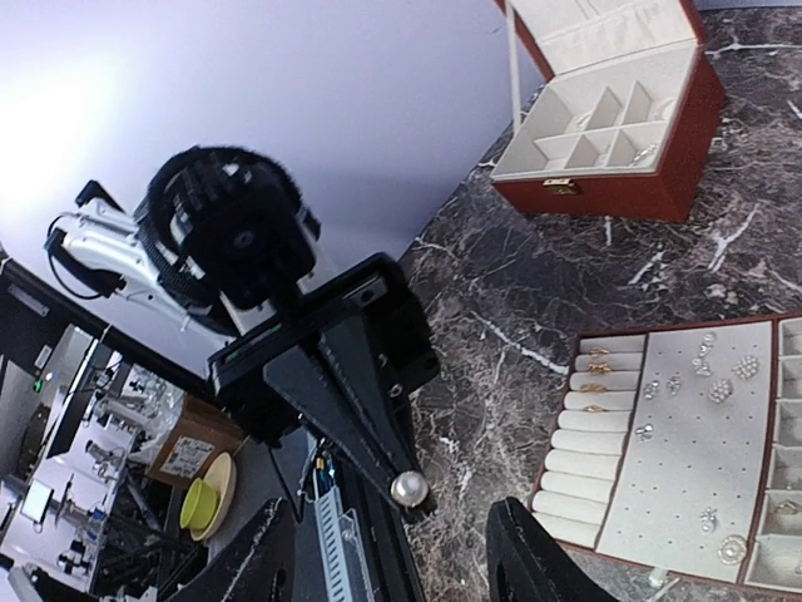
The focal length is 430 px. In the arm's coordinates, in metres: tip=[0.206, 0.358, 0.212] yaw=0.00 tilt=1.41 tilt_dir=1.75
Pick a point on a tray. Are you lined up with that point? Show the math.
Tray: pixel (677, 474)
Going straight down, the gripper lands at: (644, 576)
Gap right in the image ≈ 0.037 m
Gap up in the image ≈ 0.048 m
Image right, in the arm's axes = (cos(yaw), sin(yaw)) = (cos(0.00), sin(0.00)) = (1.000, 0.000)
Image up, in the arm's axes = (-sin(yaw), cos(yaw)) = (0.000, 1.000)
Move = gap right × image right + gap up × image up = 0.037 × (1.000, 0.000) + 0.048 × (0.000, 1.000) = (0.037, 0.048) m
New position = tip + move = (0.206, 0.358) + (0.037, 0.048) = (0.243, 0.406) m
Distance to move = √(0.037² + 0.048²) = 0.061 m
Lined up (within 0.02 m)? 0.061 ≥ 0.02, so no
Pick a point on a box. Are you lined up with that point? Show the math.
Box: pixel (602, 197)
Going straight down, the gripper lands at: (644, 576)
Gap right in the image ≈ 0.094 m, after correcting for the viewing angle (in raw pixels, the point is left of the landing spot)
Gap up in the image ≈ 0.294 m
Image right, in the arm's axes = (cos(yaw), sin(yaw)) = (cos(0.00), sin(0.00)) = (1.000, 0.000)
Image up, in the arm's axes = (-sin(yaw), cos(yaw)) = (0.000, 1.000)
Move = gap right × image right + gap up × image up = 0.094 × (1.000, 0.000) + 0.294 × (0.000, 1.000) = (0.094, 0.294) m
New position = tip + move = (0.206, 0.358) + (0.094, 0.294) = (0.300, 0.652) m
Distance to move = √(0.094² + 0.294²) = 0.309 m
Lined up (within 0.02 m)? 0.309 ≥ 0.02, so no
